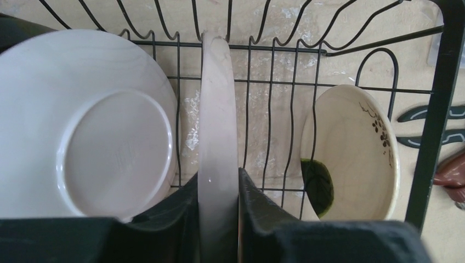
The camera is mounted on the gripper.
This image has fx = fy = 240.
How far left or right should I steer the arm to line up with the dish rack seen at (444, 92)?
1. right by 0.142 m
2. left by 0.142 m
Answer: 1
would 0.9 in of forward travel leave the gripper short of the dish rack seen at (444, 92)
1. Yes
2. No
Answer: 1
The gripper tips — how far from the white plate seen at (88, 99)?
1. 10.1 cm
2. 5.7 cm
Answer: 1
